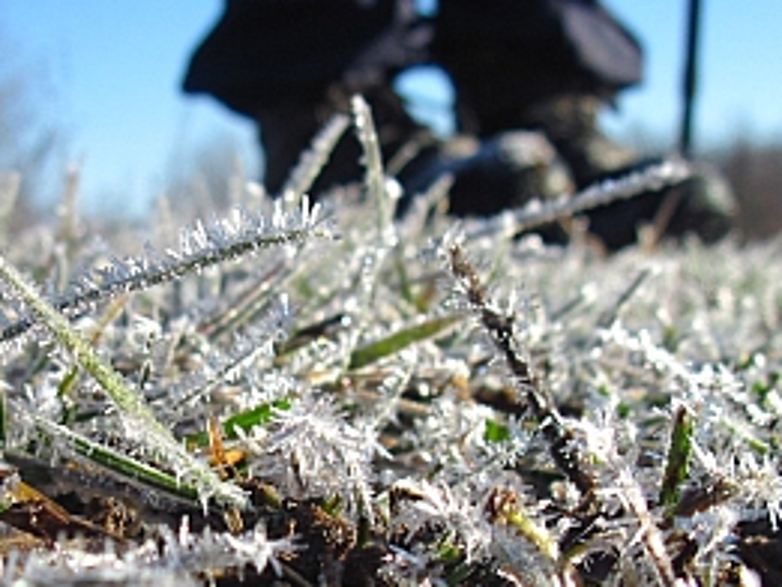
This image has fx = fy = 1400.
Tell me the distance from the viewpoint to the hiking boot at (414,154). 41.1in
What distance is pixel (471,561) from the camera at? 14.3in
Can you see whether pixel (322,468) or pixel (316,40) is farther from the camera? pixel (316,40)
How far are pixel (471,561) and the hiking boot at (414,154) from each other? 29.0in
distance from camera to pixel (498,549)? 14.2in
